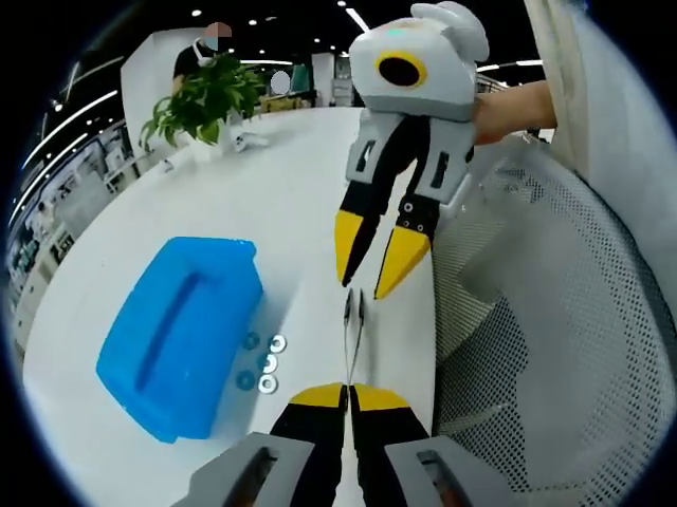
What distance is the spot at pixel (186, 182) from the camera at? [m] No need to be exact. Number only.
0.43

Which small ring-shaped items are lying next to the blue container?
Washers

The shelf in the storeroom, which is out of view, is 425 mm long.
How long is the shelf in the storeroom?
The shelf in the storeroom is 425 mm long.

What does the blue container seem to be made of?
Plastic

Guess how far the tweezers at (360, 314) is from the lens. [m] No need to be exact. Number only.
0.19

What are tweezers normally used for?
They are used for picking up and holding small objects.

